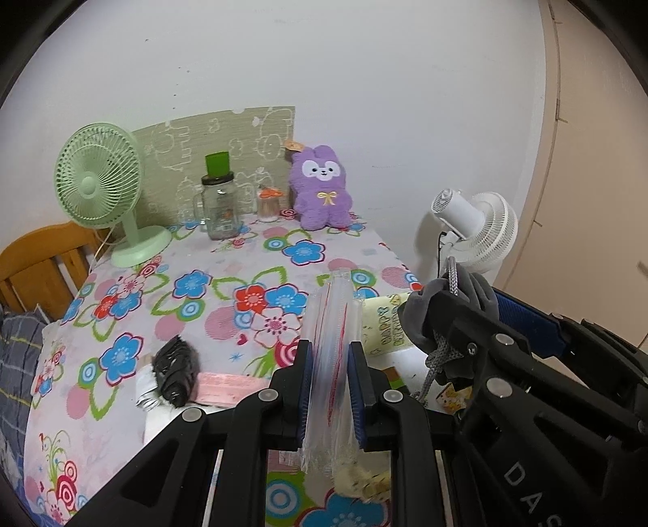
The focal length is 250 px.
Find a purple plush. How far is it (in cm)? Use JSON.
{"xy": [318, 178], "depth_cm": 52.9}
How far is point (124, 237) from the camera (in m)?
0.483
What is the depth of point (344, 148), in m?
0.602
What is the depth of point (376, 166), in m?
0.655
